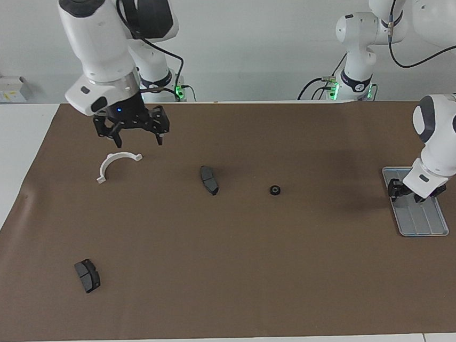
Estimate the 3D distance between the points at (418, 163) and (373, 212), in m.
0.33
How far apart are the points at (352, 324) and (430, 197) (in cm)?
46.6
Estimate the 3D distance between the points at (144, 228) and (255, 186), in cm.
34.8
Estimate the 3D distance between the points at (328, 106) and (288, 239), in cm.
56.9
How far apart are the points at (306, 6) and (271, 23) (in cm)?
18.9
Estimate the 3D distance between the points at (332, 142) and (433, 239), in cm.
43.2
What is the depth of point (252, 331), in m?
0.79
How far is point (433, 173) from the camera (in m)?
0.78
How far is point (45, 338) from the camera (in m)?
0.77
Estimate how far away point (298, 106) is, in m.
1.24
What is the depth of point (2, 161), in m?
1.06
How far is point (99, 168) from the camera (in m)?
1.04
